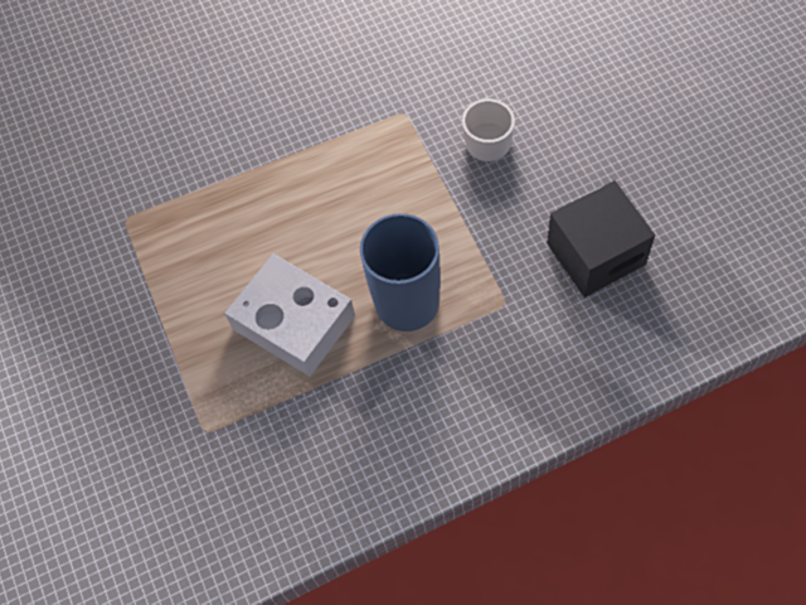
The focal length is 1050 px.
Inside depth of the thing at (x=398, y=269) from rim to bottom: 92 mm
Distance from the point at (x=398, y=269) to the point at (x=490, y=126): 171 mm
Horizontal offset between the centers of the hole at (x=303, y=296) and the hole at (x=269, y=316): 32 mm
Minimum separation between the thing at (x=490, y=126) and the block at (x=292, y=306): 184 mm
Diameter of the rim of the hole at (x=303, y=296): 18 mm
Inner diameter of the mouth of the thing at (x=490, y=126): 42 mm
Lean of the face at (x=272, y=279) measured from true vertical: 90 deg
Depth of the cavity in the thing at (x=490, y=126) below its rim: 31 mm
